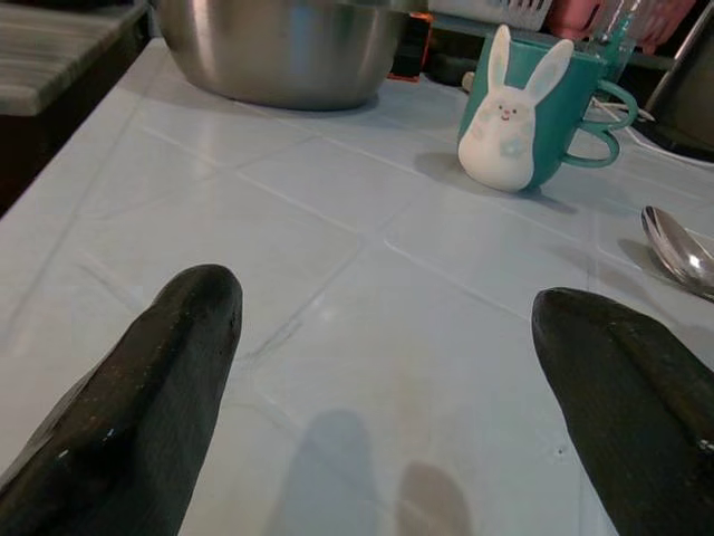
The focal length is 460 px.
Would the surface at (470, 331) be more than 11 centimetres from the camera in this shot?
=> yes
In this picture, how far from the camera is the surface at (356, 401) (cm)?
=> Looks like 15.4 centimetres.
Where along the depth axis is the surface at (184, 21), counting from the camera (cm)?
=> Around 37.7 centimetres.
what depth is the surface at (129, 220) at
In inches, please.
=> The camera is 8.6 inches from the surface at (129, 220).
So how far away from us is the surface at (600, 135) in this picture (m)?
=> Looks like 0.297 metres.
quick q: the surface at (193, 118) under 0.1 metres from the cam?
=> no
